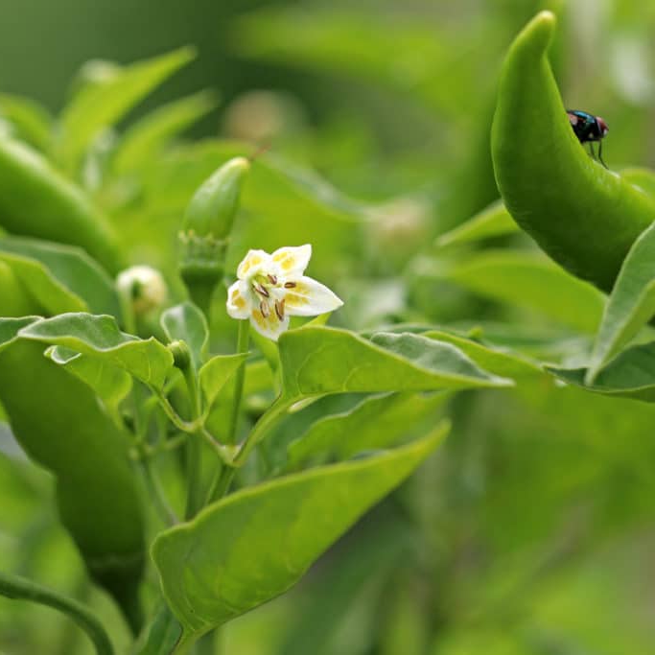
The green leaf at pixel (269, 534) and the green chili pepper at pixel (56, 422): which is further from the camera? -> the green chili pepper
I'd like to know which is nearer the camera: the flower petal at pixel (309, 297) or the spot at (173, 199). -> the flower petal at pixel (309, 297)
How far does the camera sit from the spot at (21, 192)? -> approximately 0.312 meters
Please tell me the depth of the spot at (556, 127) as seen from the camera. -> approximately 0.245 meters
